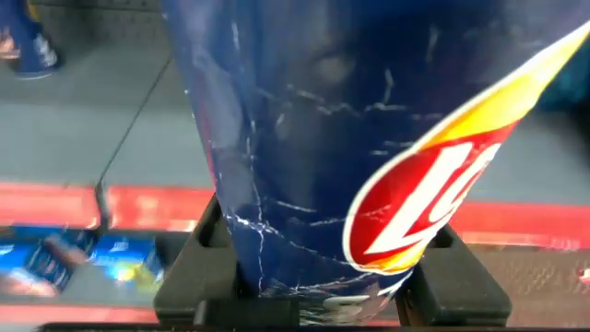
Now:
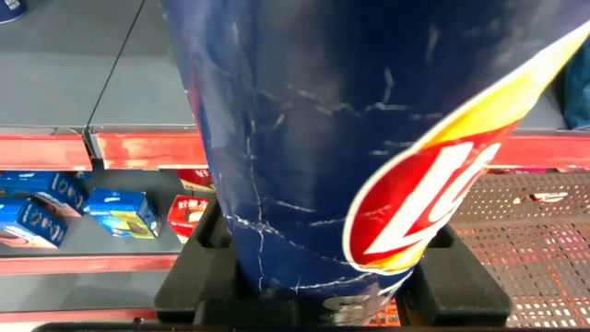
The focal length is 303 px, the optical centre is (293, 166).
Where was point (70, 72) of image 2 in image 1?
[91, 124]
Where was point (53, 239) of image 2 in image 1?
[57, 283]
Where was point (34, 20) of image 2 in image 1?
[67, 75]
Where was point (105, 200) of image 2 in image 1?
[114, 245]
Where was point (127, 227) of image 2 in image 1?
[132, 276]
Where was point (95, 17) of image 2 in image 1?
[122, 71]
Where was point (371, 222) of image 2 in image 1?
on the gripper
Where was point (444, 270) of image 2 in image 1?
on the gripper
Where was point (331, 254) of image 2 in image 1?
on the gripper
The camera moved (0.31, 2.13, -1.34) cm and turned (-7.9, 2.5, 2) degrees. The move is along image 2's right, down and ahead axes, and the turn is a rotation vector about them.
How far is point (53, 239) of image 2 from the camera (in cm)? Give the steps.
In image 1: (57, 283)
Lens distortion: small
With the camera's turn undone = (57, 283) rotated by (7.9, -2.5, -2) degrees = (50, 248)
Parallax in y = 248 - 239 = 9 px, too small to triangulate
Depth: about 59.6 cm
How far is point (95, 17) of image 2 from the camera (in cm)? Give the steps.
In image 1: (122, 71)
Lens distortion: small
With the camera's turn undone = (122, 71) rotated by (7.9, -2.5, -2) degrees = (90, 26)
Parallax in y = 26 - 17 = 9 px, too small to triangulate
Depth: about 40.9 cm
